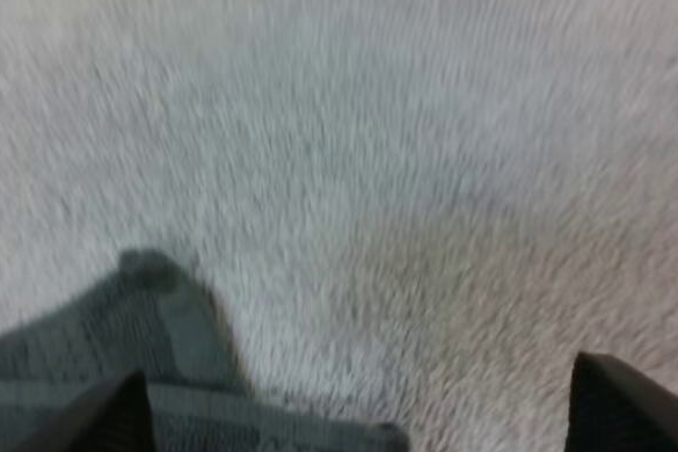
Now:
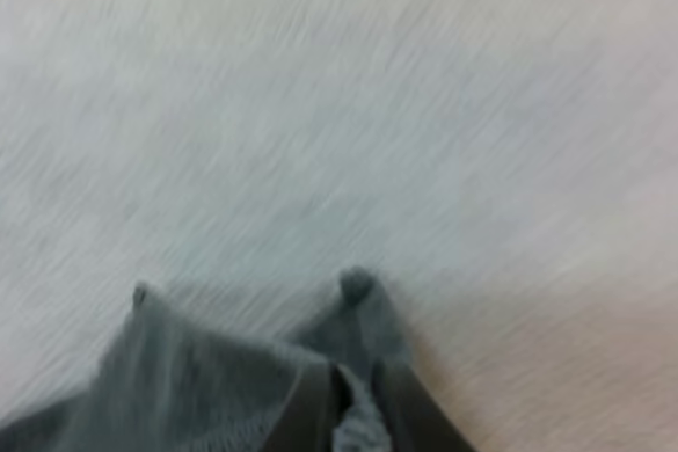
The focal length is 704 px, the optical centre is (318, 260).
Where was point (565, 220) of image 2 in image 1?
[528, 29]
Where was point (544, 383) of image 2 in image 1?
[533, 278]
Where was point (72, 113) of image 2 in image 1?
out of view
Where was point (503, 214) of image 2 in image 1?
[437, 41]
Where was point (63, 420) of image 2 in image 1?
out of view
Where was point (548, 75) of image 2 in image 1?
out of view
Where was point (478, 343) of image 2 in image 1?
[432, 240]
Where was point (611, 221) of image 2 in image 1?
[597, 15]
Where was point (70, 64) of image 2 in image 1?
out of view
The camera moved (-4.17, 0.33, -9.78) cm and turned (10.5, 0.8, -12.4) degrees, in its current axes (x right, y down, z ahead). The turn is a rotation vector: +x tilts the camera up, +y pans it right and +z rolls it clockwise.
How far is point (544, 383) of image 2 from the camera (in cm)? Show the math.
In image 1: (533, 278)
Lens distortion: small
Corrected for the turn = (533, 278) rotated by (-10.5, -0.8, 12.4) degrees = (505, 454)
Shift in y = 454 - 383 = 71 px
Pixels from centre = 454 - 260 = 194 px
Depth = (focal length × move down - pixels from centre × move ahead) / shift = (704 × 0.33 - 194 × (-9.78)) / 71 = (232.32 - (-1897.32)) / 71 = 2129.64 / 71 = 30.0 cm
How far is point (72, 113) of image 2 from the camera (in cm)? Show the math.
In image 1: out of view, so can't triangulate
Depth ≈ 41.3 cm
